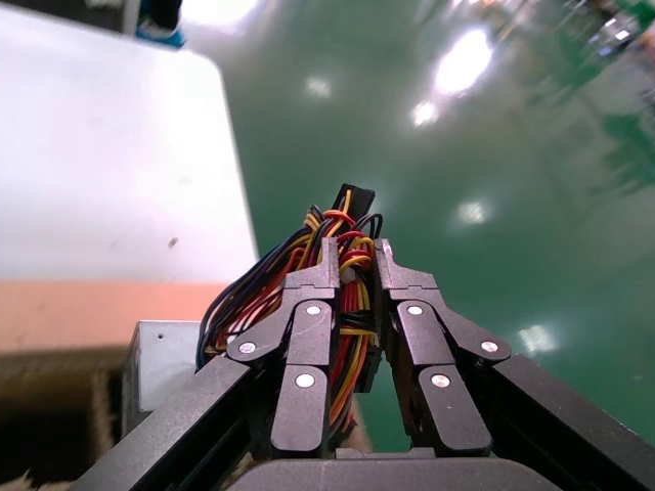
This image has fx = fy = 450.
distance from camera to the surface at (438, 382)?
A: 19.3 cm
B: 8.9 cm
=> B
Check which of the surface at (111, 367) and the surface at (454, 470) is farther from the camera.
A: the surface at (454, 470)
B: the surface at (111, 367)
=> B
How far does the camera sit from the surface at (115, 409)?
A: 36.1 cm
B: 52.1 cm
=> A
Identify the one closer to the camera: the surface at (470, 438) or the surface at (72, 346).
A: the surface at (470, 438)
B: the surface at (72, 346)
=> A
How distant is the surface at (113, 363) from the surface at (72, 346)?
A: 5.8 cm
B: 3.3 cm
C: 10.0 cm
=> B
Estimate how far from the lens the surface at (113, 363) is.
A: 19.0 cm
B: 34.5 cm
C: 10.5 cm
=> B
